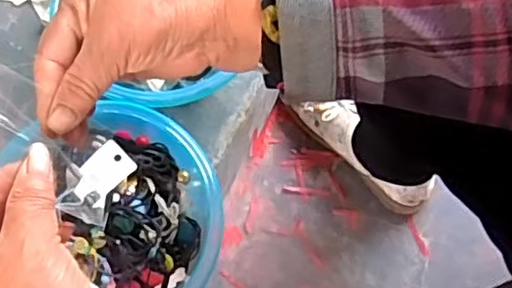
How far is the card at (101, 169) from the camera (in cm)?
58.3
